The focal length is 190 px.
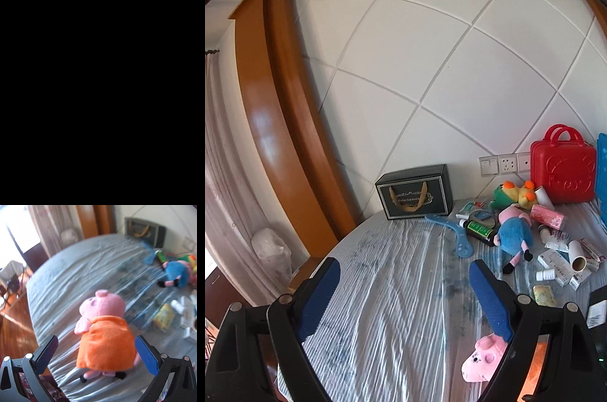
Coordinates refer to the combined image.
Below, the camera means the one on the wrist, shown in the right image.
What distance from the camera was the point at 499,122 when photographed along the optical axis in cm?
63.0

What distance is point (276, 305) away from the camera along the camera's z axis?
6.2 cm

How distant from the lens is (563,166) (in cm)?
48.8

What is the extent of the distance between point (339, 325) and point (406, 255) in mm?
301

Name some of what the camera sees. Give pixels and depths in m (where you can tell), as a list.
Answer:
- pink roll (547,217): 0.454 m
- round table (391,297): 0.458 m
- red case (563,168): 0.490 m
- dark bottle (481,231): 0.532 m
- blue-bodied pig plush (517,231): 0.429 m
- cardboard tube (578,260)

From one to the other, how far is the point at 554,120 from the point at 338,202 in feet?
3.37

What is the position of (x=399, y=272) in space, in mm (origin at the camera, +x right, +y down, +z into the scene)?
(-17, 211, 536)

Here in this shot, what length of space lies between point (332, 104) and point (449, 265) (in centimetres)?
80.0

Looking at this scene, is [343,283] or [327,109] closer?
[343,283]

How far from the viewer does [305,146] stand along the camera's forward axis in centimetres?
73.5

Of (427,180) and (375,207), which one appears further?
(375,207)

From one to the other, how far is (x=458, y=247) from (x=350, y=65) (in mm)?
825

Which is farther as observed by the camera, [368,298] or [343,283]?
[343,283]

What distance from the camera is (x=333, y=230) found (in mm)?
905

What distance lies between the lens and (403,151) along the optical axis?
2.565 ft

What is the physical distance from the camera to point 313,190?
0.81 meters

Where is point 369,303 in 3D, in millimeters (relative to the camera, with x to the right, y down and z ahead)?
(-97, 276, 456)

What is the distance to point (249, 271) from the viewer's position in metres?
0.95
